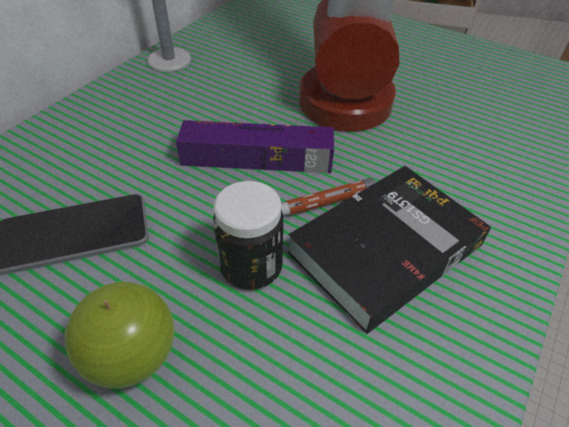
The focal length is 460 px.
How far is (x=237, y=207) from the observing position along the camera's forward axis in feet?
1.313

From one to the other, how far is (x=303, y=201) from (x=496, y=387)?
0.257 metres

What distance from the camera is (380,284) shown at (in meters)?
0.426

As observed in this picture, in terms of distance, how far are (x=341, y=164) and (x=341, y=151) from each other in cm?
2.5

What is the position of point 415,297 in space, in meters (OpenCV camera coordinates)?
(0.127, 0.082, 0.451)

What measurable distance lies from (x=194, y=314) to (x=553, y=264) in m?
0.370

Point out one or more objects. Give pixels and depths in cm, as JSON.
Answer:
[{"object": "marker", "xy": [324, 197], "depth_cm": 52.1}, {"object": "jar", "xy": [249, 234], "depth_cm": 39.1}, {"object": "book", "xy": [386, 245], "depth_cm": 45.6}, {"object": "box", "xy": [256, 146], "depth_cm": 54.5}]

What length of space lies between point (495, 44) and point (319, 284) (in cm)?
59.7

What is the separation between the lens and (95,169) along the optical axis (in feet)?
1.870

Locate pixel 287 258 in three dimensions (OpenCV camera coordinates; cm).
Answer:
(0.3, 4.7, 48.2)

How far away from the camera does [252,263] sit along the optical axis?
1.369ft

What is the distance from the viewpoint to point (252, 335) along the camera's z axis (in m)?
0.422

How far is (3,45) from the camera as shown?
1.918 feet

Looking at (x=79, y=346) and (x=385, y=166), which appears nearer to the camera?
(x=79, y=346)

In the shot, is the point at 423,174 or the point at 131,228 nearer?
the point at 131,228

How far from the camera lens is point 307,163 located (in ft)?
1.838

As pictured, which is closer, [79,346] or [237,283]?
[79,346]

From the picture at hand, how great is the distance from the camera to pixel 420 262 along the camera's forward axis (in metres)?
0.443
